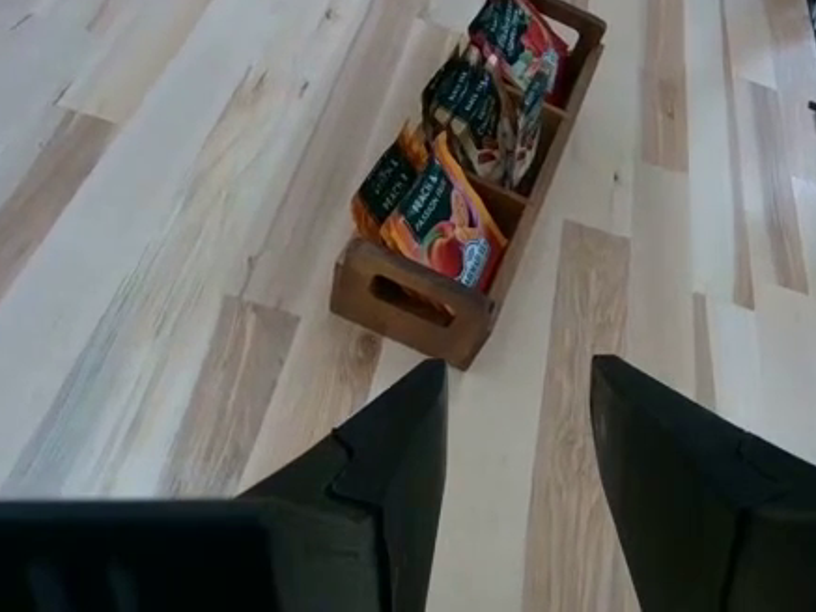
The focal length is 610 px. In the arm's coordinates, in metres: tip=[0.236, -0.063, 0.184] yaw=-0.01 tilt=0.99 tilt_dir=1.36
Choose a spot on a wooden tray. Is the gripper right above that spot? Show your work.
Wooden tray: pixel (376, 273)
Going straight down, the gripper lands at: (364, 570)
Offset right in the image ≈ -0.015 m
Offset up in the image ≈ 0.114 m
Image right, in the arm's axes = (cos(yaw), sin(yaw)) = (cos(-0.01), sin(-0.01)) = (1.000, -0.010)
Image up, in the arm's axes = (-sin(yaw), cos(yaw)) = (0.010, 1.000)
Move = offset right * image right + offset up * image up = -0.015 * (1.000, -0.010) + 0.114 * (0.010, 1.000) = (-0.014, 0.114) m
Target = tip + move = (0.236, -0.063) + (-0.014, 0.114) = (0.222, 0.051) m
Distance to move = sqrt((-0.014)^2 + 0.114^2) = 0.115 m
Lined up (within 0.02 m)? 0.115 >= 0.02, so no
